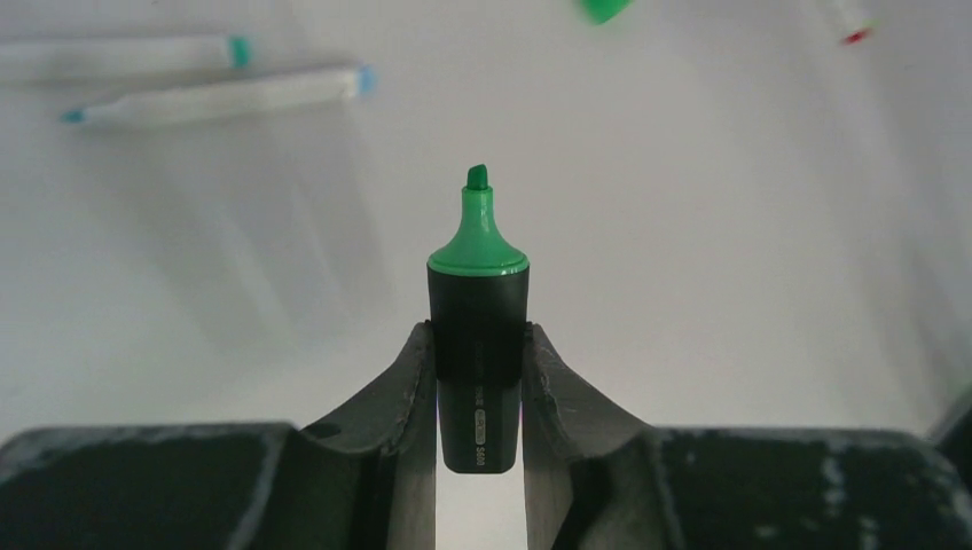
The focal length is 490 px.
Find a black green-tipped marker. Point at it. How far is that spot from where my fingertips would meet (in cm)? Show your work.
Where the fingertips would meet: pixel (483, 335), depth ≈ 14.9 cm
Black green-tipped marker: pixel (477, 266), depth ≈ 12.6 cm
Forward = object depth - fingertip depth = 12.6 - 14.9 = -2.3 cm
Right of the fingertips ≈ -0.1 cm
Down from the fingertips ≈ -2.0 cm
Straight-line distance = √(forward² + right² + down²) = √((-2.3)² + (-0.1)² + (-2.0)²) = 3.0 cm
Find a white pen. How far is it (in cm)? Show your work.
Position in the image: (92, 57)
Opposite edges: (124, 37), (126, 76)
Apparent size = √((126 - 124)² + (76 - 37)²) = 39 px
Physical size ≈ 1.4 cm
Depth = focal length · physical size / apparent size = 490 · 1.4 / 39 = 17.6 cm
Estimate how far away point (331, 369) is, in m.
0.205
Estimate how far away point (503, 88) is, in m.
0.249
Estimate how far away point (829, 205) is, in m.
0.340
